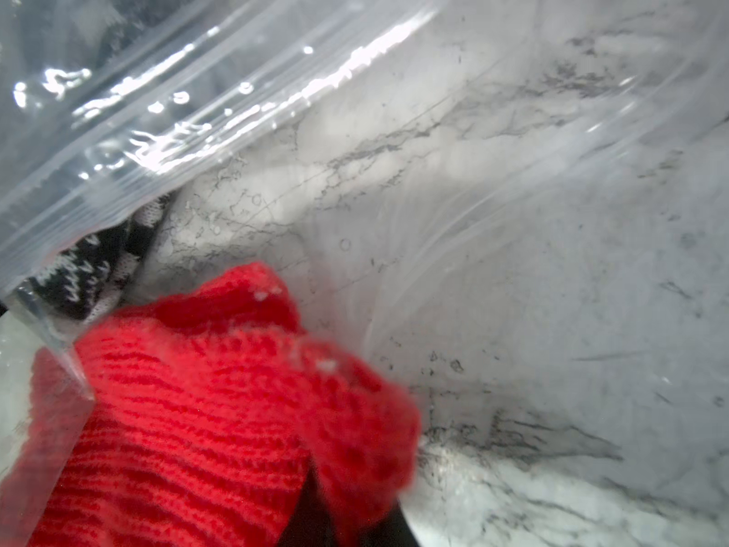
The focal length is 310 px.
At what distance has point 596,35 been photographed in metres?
0.11

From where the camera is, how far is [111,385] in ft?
0.43

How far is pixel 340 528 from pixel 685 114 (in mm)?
150

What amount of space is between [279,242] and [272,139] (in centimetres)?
4.8

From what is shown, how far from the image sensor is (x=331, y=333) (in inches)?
5.43

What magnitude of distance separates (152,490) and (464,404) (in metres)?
0.12

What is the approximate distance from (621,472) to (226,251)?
0.18m

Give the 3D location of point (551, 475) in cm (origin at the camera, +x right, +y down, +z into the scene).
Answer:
(6.6, 6.6, 11.2)

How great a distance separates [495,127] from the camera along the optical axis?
11.9cm

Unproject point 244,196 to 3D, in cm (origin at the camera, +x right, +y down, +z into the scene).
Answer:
(-6.2, -3.7, 15.4)

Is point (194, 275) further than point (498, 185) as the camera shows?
Yes

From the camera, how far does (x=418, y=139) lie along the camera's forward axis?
0.13 m

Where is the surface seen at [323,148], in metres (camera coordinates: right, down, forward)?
(-0.020, -0.054, 0.141)

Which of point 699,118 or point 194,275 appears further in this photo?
point 194,275

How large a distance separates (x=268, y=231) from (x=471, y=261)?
3.72 inches

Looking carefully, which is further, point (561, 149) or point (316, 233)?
point (316, 233)

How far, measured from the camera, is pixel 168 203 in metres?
0.17

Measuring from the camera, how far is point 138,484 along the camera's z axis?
117 mm

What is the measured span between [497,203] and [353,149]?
0.211 feet

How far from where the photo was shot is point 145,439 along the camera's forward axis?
118 millimetres

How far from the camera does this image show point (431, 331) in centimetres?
12.5
